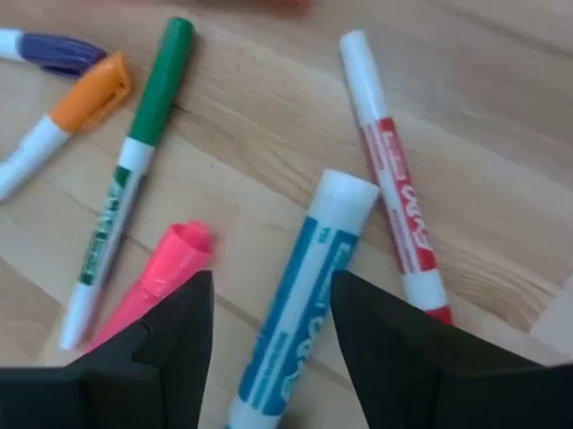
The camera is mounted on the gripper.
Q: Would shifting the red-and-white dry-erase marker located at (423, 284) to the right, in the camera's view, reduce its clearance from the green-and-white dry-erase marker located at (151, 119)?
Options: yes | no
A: no
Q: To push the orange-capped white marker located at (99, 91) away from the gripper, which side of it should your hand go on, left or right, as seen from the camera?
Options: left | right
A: right
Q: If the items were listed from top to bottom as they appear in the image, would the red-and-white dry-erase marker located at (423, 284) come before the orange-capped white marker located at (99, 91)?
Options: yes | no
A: no
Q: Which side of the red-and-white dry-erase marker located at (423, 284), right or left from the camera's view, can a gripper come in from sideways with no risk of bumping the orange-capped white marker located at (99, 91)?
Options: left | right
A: right
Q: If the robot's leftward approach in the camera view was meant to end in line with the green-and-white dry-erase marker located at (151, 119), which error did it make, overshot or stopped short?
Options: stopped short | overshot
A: stopped short
